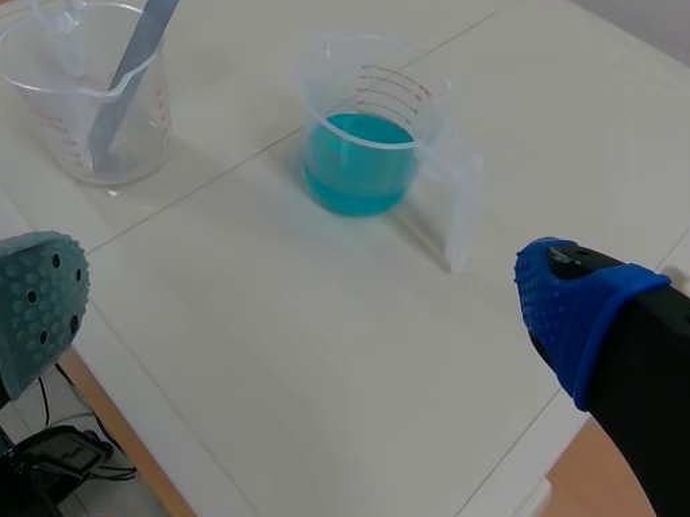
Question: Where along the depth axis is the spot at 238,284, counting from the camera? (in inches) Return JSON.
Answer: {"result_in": 13.3}

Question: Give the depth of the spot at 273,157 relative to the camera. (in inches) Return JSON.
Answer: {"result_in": 15.6}

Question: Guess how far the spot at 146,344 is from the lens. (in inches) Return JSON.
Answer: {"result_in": 12.3}

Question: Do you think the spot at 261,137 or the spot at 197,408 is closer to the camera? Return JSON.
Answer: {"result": "spot at 197,408"}

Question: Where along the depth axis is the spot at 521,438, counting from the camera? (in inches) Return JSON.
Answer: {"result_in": 12.1}

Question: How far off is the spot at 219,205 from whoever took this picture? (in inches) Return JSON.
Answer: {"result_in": 14.5}

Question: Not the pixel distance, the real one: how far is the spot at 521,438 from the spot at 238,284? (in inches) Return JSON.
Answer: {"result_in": 7.7}

